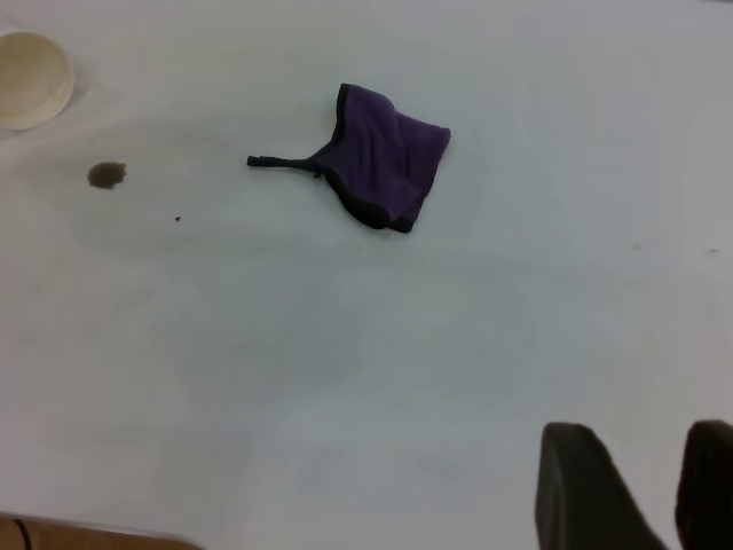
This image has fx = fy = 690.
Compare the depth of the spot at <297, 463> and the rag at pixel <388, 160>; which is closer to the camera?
spot at <297, 463>
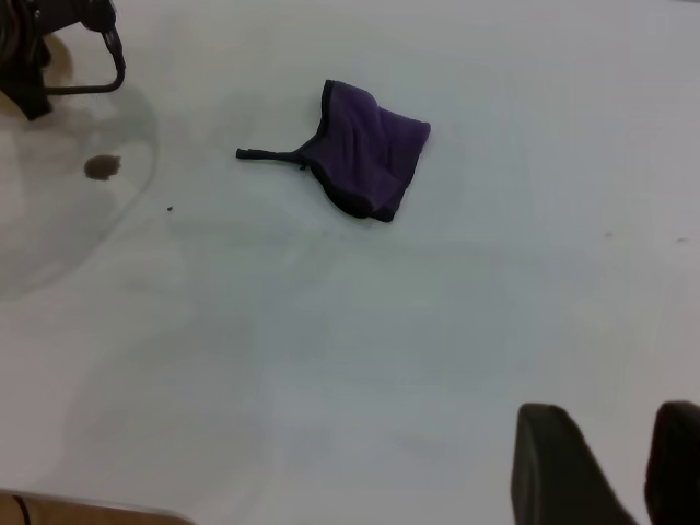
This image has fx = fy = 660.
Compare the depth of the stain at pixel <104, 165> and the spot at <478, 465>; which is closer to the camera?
spot at <478, 465>
